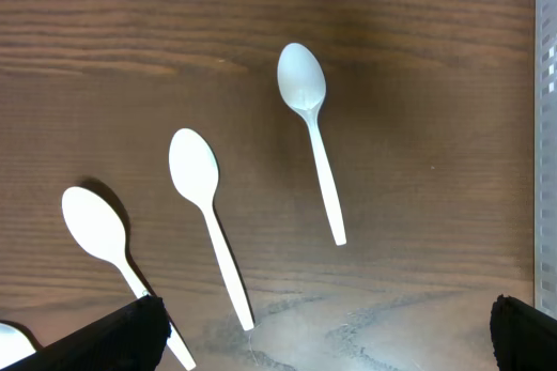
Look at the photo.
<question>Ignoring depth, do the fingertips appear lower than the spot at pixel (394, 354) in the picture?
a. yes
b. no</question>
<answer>b. no</answer>
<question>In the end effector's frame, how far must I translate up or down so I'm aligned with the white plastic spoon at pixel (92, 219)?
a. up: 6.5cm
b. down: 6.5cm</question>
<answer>b. down: 6.5cm</answer>
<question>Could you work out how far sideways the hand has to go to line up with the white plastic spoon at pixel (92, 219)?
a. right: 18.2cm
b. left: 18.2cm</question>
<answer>b. left: 18.2cm</answer>
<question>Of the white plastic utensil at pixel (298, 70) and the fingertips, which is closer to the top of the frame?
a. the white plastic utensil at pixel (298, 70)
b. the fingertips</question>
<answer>a. the white plastic utensil at pixel (298, 70)</answer>
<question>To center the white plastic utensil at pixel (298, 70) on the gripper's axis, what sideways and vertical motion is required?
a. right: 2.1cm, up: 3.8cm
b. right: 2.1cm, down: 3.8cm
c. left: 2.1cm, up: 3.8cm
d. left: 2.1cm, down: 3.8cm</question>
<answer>c. left: 2.1cm, up: 3.8cm</answer>
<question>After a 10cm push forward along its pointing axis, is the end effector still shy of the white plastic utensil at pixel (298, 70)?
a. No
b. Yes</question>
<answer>b. Yes</answer>
